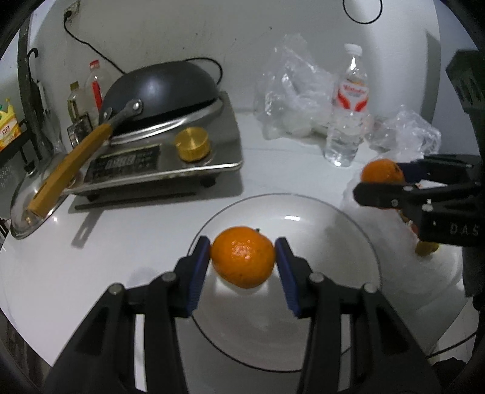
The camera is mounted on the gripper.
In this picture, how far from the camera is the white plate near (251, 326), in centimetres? Estimated at 12.3 cm.
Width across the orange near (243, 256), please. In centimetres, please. I'd put it at 4.1 cm.
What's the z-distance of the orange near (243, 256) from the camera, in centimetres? Around 10.2 cm.
